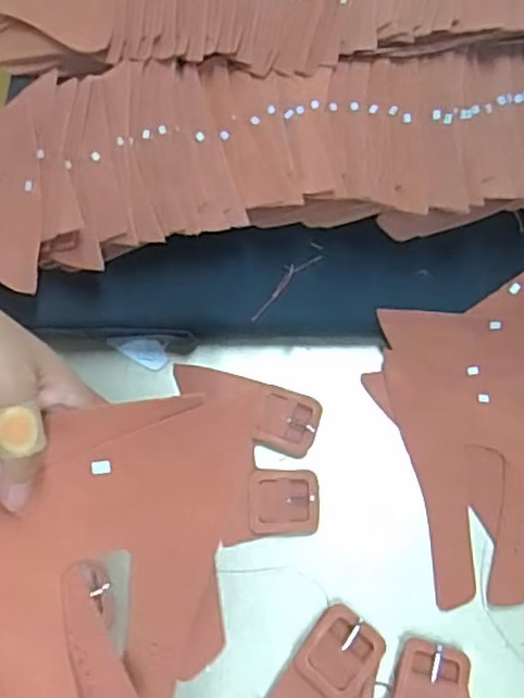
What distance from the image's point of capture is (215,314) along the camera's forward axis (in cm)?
54.6

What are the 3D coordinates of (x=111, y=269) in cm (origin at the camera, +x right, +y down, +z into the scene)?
(-11.7, -6.3, 55.5)

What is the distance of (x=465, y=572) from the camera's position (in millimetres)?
506

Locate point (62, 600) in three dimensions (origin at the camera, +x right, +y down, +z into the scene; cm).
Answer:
(-8.7, 11.0, 31.4)

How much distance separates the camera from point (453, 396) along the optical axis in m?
0.54

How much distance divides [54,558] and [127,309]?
0.26m

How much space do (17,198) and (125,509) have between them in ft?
1.03

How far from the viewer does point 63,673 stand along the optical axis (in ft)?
1.02

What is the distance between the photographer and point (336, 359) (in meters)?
0.57

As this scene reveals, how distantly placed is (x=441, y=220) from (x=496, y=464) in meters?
0.20

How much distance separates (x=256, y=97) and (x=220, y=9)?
9.1cm

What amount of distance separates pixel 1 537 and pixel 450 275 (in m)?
0.38

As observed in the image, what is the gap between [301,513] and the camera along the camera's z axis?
51.8cm

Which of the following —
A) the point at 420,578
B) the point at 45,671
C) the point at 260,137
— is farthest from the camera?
the point at 260,137

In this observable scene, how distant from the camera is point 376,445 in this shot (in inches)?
21.36

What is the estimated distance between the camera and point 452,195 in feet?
1.70

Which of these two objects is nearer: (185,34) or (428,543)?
(428,543)

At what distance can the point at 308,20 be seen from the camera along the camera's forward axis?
59.8 centimetres

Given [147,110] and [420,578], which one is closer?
[420,578]

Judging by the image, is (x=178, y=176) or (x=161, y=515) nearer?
(x=161, y=515)

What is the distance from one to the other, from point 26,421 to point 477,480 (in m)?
0.35

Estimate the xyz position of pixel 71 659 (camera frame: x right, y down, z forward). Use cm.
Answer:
(-8.3, 13.6, 31.4)

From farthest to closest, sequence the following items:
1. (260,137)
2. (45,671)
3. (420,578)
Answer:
(260,137) → (420,578) → (45,671)
